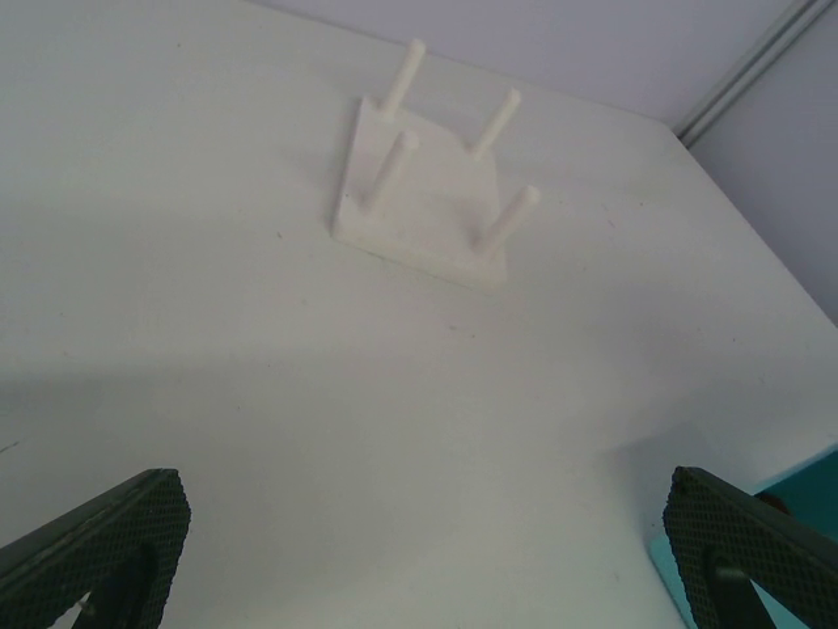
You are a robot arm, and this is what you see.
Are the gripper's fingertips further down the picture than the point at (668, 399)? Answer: yes
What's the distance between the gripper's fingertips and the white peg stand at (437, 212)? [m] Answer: 0.276
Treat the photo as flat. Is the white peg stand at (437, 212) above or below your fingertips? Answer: above
